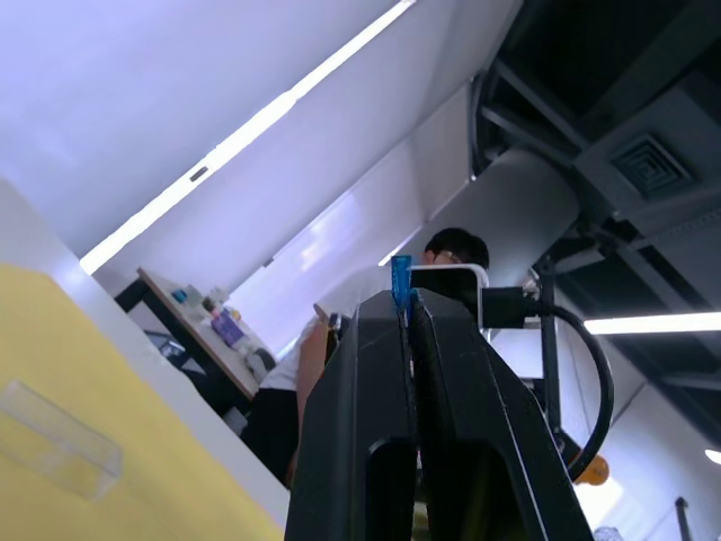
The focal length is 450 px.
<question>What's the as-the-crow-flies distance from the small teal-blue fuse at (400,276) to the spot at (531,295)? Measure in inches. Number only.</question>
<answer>6</answer>
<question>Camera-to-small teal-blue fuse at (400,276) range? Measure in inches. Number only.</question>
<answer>4</answer>
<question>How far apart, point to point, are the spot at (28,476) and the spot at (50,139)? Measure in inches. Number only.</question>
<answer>33</answer>
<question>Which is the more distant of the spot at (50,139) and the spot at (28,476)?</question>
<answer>spot at (50,139)</answer>
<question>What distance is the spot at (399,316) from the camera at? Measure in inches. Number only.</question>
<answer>3</answer>
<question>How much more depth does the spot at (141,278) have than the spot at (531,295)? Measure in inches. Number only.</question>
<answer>39</answer>
